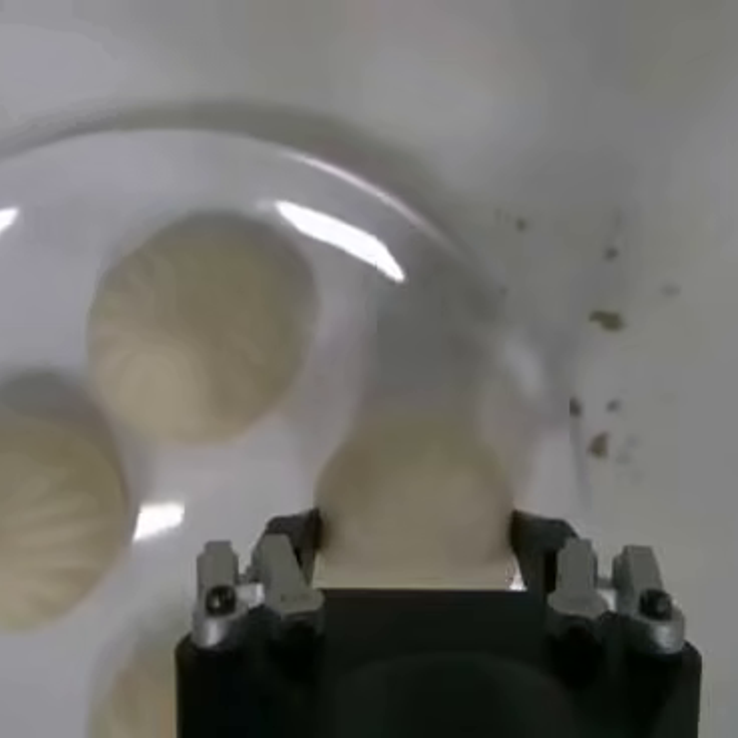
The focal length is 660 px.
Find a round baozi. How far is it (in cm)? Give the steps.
Position in the image: (9, 516)
Edges: (9, 420), (9, 628)
Span in pixels = 628 - 420 = 208 px
Physical span: about 8.3 cm
Depth = focal length * physical span / span in pixels = 660 * 8.3 / 208 = 26.3 cm
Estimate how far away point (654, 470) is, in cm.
32.5
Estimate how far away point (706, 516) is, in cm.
32.9
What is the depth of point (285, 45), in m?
0.299
